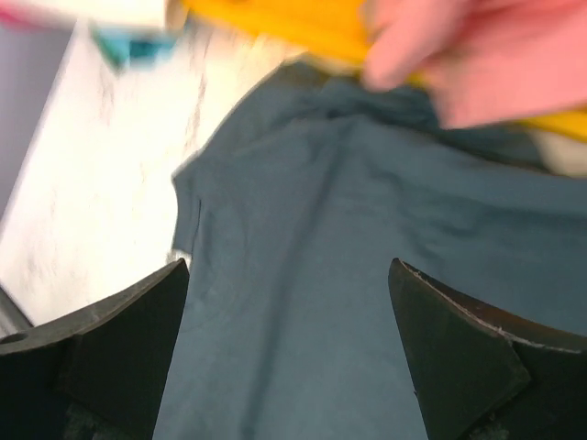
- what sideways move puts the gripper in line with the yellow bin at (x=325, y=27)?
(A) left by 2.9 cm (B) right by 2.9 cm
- (B)
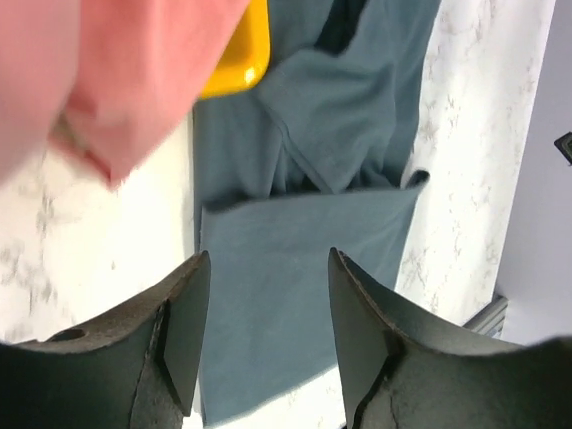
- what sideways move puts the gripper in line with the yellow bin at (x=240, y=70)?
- left by 1.3 cm
